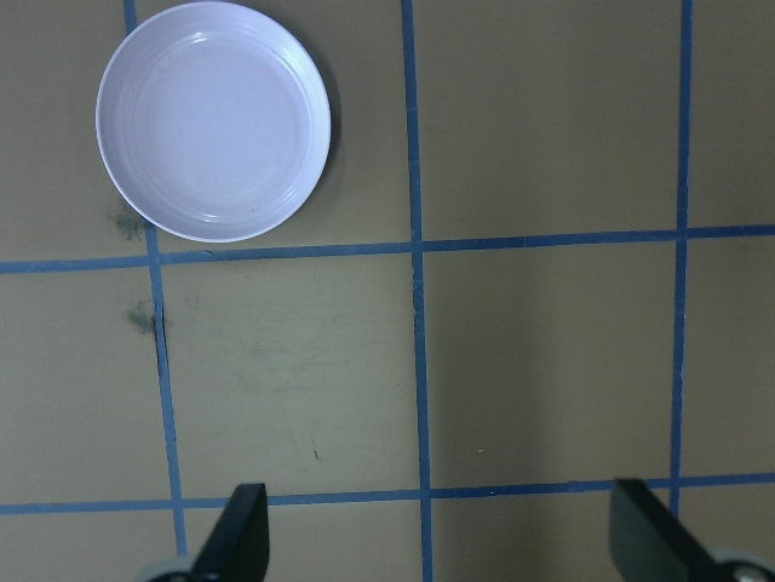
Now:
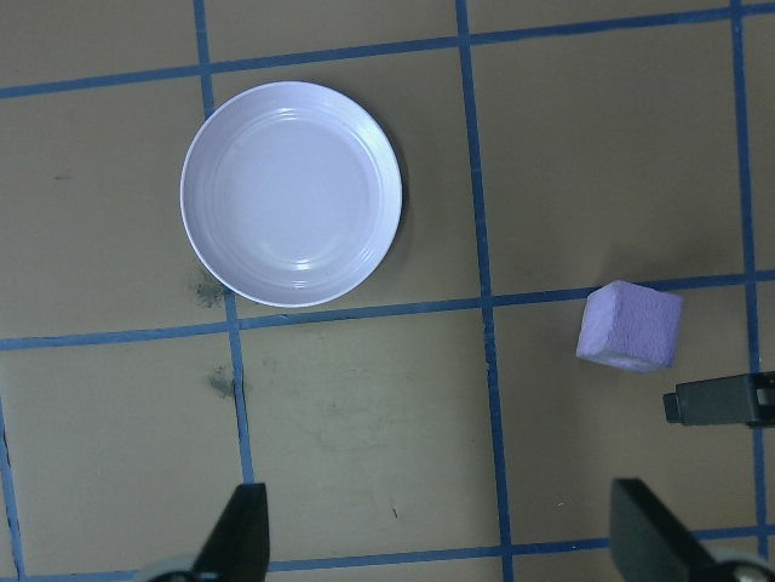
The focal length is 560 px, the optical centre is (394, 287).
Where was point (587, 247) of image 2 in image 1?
[521, 196]
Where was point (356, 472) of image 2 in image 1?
[278, 413]
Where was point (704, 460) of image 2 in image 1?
[623, 413]
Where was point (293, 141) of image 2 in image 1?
[220, 67]
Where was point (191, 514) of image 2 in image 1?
[110, 450]
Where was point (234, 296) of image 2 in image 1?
[155, 229]
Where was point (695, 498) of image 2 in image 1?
[612, 450]
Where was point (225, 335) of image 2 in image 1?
[146, 269]
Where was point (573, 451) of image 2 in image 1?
[495, 400]
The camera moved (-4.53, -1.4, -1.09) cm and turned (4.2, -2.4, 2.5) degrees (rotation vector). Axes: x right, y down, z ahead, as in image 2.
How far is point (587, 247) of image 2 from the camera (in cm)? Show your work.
Same point in image 1: (521, 196)
Lens distortion: small
With the camera's turn undone = (521, 196) rotated by (-4.2, 2.4, -2.5) degrees = (541, 231)
Parallax in x = 541 − 587 = -46 px
Pixels from centre = 541 − 394 = 147 px
Depth = (focal length × move right − pixels from centre × move ahead) / parallax = (560 × (-4.53) − 147 × (-1.09)) / (-46) = (-2536.8 − (-160.23)) / (-46) = -2376.57 / (-46) = 51.7 cm
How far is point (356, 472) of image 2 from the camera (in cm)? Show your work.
Same point in image 1: (278, 413)
Lens distortion: small
With the camera's turn undone = (278, 413) rotated by (-4.2, 2.4, -2.5) degrees = (307, 460)
Parallax in x = 307 − 356 = -49 px
Pixels from centre = 307 − 394 = -87 px
Depth = (focal length × move right − pixels from centre × move ahead) / parallax = (560 × (-4.53) − (-87) × (-1.09)) / (-49) = (-2536.8 − 94.83) / (-49) = -2631.63 / (-49) = 53.7 cm
